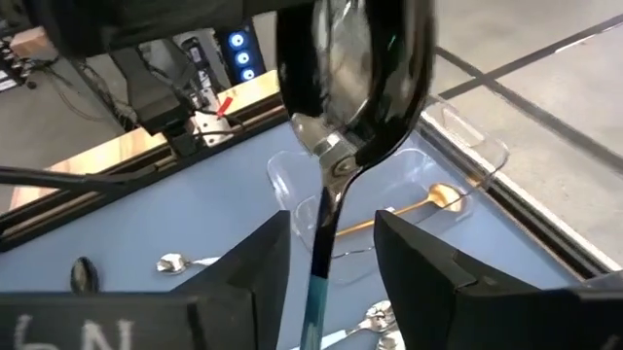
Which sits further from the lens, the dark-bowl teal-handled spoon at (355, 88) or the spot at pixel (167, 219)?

The spot at pixel (167, 219).

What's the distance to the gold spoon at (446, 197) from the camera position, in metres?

Approximately 0.435 m.

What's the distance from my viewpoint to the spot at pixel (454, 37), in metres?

Approximately 2.148 m.

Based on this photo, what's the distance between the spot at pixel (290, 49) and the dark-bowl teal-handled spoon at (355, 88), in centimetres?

Approximately 2.3 cm.

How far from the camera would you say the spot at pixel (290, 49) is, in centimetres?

Approximately 9.2 cm.

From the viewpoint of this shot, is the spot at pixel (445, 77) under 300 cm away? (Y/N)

Y.

